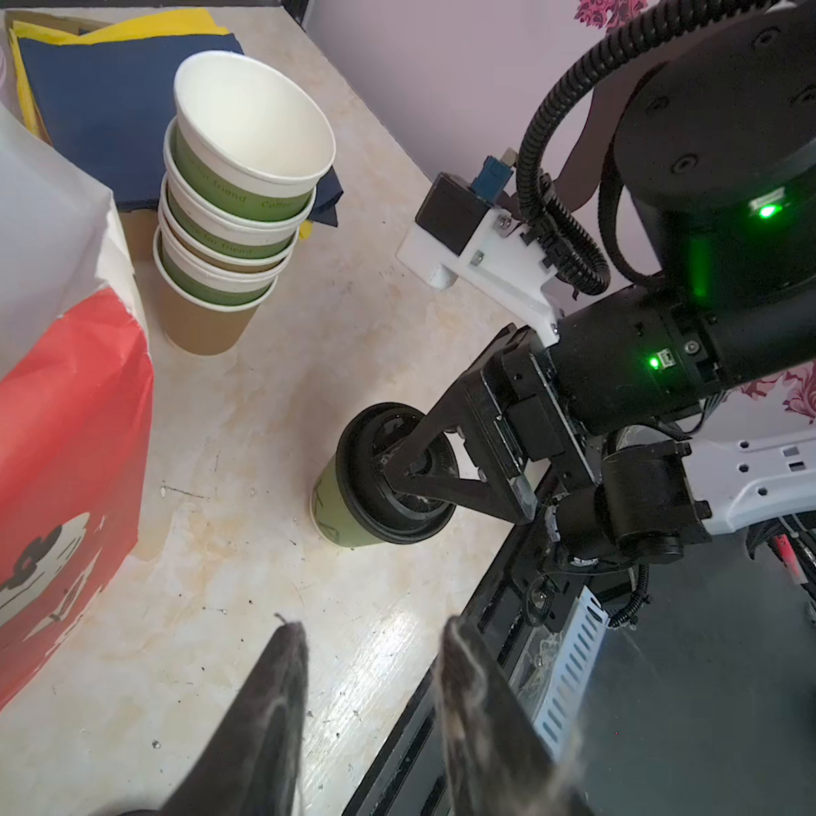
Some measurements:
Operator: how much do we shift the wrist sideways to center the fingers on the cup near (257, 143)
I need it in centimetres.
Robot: left: 6.5 cm
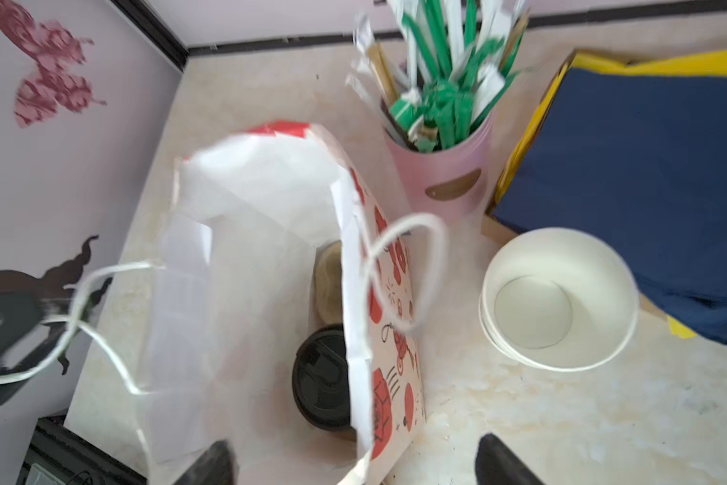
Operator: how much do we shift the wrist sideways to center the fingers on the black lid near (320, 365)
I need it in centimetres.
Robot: left: 2.7 cm
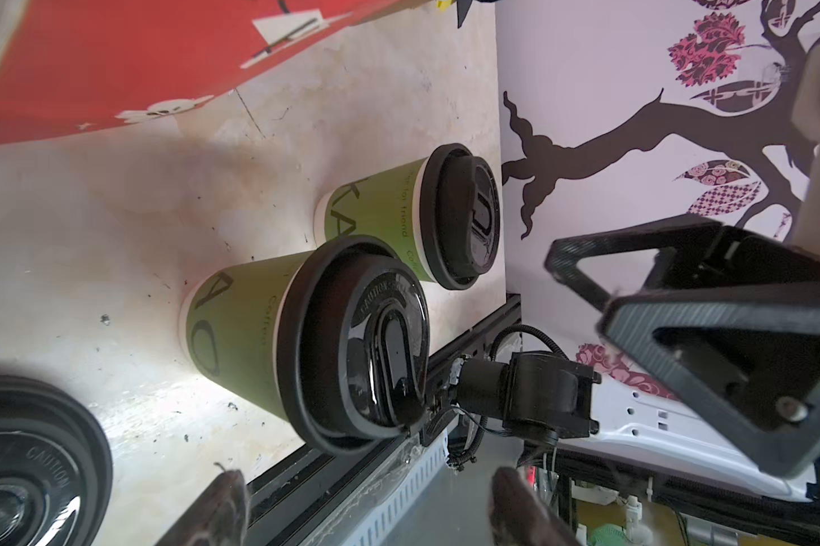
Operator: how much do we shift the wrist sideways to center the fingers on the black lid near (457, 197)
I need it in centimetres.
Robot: right: 5.6 cm
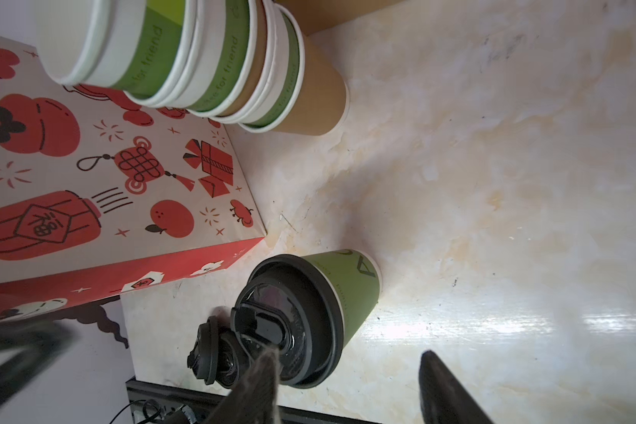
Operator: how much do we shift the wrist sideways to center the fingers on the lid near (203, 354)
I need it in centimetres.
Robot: left: 19.6 cm
